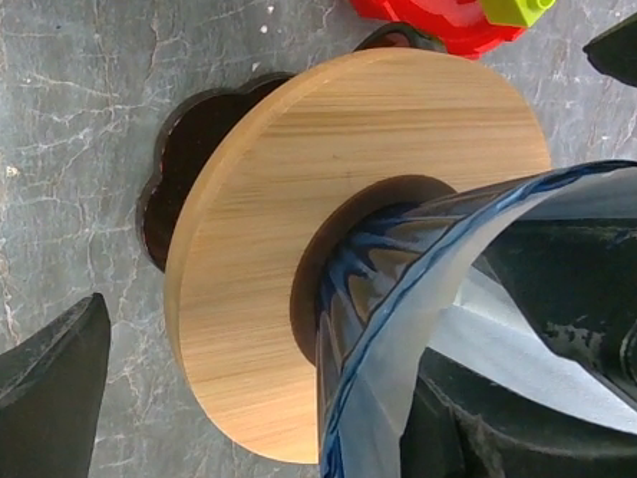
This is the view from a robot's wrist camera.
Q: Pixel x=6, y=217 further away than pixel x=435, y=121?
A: Yes
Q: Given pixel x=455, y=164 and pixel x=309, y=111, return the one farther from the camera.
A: Pixel x=455, y=164
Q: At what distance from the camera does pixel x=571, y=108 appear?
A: Around 33.2 centimeters
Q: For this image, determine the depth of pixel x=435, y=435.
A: Around 8.2 centimeters
